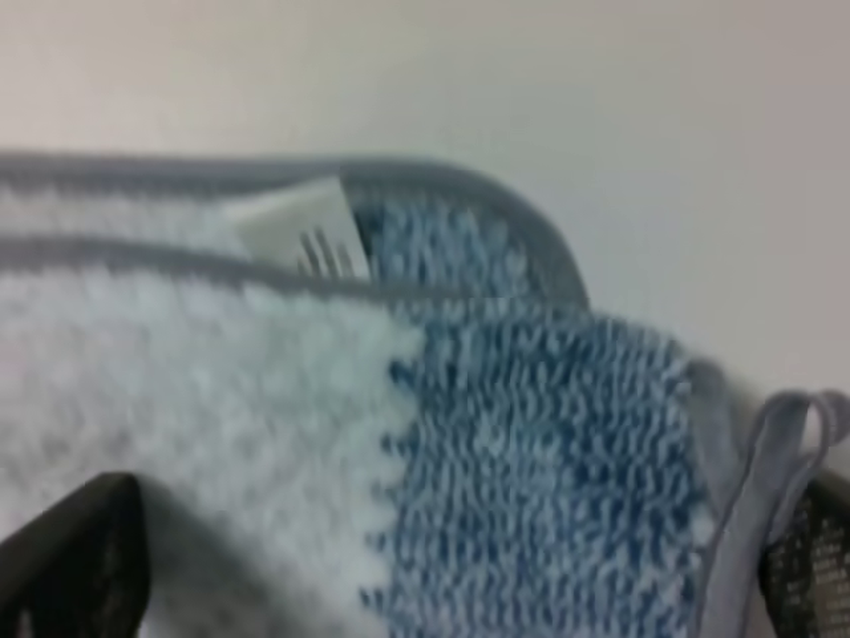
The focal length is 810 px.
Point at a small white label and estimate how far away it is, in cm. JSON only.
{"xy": [299, 226], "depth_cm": 14.3}
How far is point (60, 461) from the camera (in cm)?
12.2
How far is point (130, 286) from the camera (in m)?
0.127
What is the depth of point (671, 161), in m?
0.153
